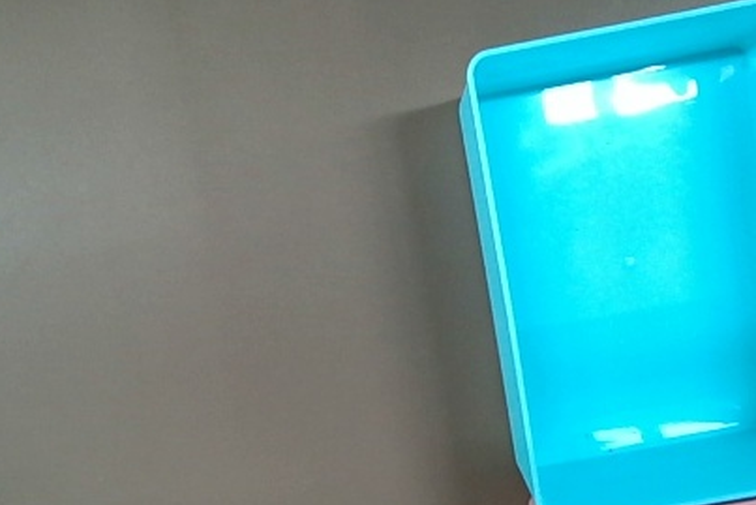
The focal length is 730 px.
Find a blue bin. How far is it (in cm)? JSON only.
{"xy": [668, 164], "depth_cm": 57.0}
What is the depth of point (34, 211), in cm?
58.4
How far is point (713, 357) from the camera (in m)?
0.584
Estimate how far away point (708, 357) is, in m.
0.585
